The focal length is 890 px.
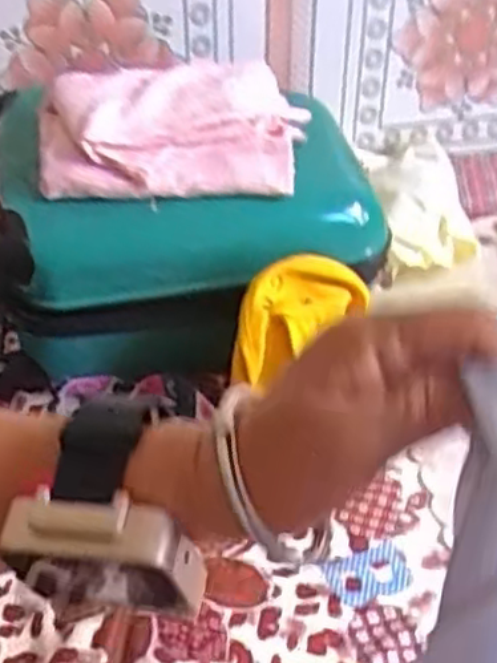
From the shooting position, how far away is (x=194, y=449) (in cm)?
31.0

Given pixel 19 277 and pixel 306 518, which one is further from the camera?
pixel 19 277

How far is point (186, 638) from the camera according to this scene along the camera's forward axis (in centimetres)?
71.6

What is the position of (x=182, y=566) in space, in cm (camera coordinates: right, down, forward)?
(-2.3, 8.1, 29.9)

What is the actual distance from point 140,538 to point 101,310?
58.6cm

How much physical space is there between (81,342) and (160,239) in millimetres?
130

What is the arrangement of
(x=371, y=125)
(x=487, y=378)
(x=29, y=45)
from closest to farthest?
(x=487, y=378) → (x=29, y=45) → (x=371, y=125)

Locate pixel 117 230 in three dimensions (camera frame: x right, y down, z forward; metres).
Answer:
(-0.131, -0.100, 0.895)

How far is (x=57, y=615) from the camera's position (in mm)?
746

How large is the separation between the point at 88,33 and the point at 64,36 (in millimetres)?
28

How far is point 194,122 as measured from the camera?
0.88 meters

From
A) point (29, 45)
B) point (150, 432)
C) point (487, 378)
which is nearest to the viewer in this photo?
point (487, 378)

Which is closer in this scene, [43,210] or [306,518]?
[306,518]

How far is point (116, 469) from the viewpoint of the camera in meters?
0.30

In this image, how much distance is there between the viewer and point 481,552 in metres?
0.28

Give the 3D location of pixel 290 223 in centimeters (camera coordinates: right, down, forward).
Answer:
(4.1, -10.4, 87.6)

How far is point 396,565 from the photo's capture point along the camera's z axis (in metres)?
0.79

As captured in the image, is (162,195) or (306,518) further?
(162,195)

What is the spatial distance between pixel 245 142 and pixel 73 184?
0.552 ft

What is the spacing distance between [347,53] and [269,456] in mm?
1046

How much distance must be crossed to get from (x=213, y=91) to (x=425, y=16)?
0.40 meters

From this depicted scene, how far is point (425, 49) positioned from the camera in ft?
3.85

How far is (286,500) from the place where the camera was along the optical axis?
28.3 cm
